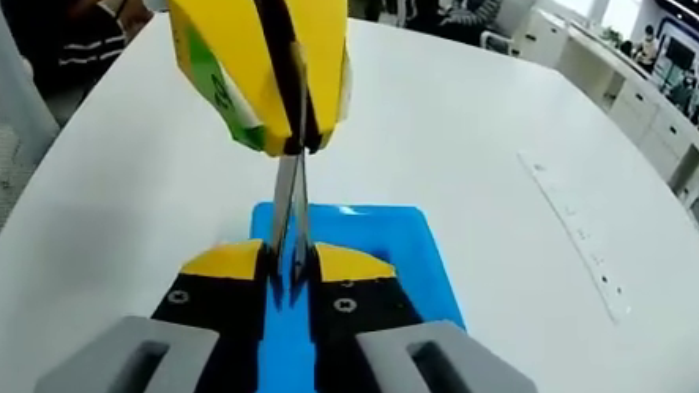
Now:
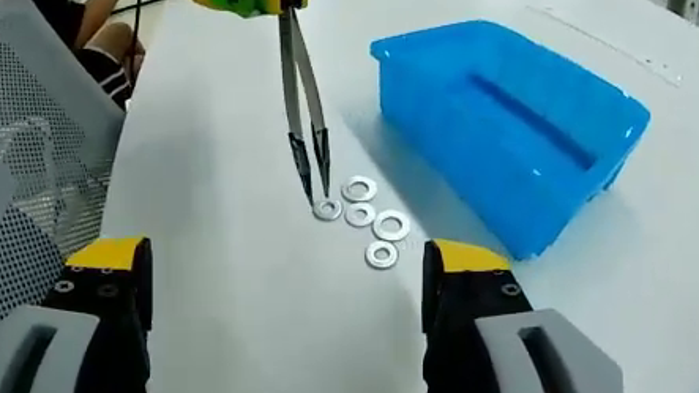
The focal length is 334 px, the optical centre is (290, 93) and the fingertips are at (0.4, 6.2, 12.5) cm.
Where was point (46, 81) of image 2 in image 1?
out of view
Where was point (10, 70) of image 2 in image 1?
out of view
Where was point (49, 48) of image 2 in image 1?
[1, 54]
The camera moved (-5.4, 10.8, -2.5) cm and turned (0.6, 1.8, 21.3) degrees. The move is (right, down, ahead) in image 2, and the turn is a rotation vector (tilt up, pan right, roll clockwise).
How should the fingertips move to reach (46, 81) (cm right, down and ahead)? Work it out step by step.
Same point in image 1: out of view, so can't triangulate
Estimated depth ~ 23.0 cm
Right of the camera ~ -20.8 cm
Down from the camera ~ -1.1 cm
From the fingertips = (right, down, depth) - fingertips = (-20.8, -1.1, 23.0) - (0.4, 6.2, 12.5) = (-21.2, -7.3, 10.5) cm
If I closed now, would that point be between the fingertips? no
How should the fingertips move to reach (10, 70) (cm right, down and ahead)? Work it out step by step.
Same point in image 1: out of view, so can't triangulate
Estimated depth ~ 19.8 cm
Right of the camera ~ -22.5 cm
Down from the camera ~ -1.9 cm
From the fingertips = (right, down, depth) - fingertips = (-22.5, -1.9, 19.8) - (0.4, 6.2, 12.5) = (-22.9, -8.1, 7.3) cm
If I closed now, would that point be between the fingertips? no
